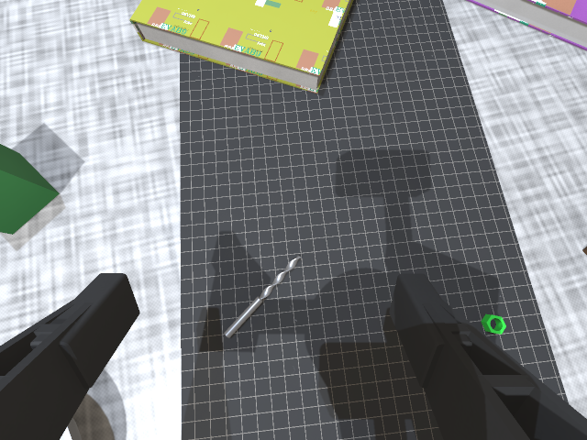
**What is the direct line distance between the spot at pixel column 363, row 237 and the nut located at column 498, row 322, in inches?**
3.5 inches.

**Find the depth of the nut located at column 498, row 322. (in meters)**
0.155 meters.

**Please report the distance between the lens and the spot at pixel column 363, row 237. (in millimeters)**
170 millimeters.

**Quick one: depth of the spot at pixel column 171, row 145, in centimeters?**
18.6 centimeters.

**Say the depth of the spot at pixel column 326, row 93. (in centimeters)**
19.6 centimeters.

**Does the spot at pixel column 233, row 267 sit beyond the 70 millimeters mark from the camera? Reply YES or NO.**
YES.

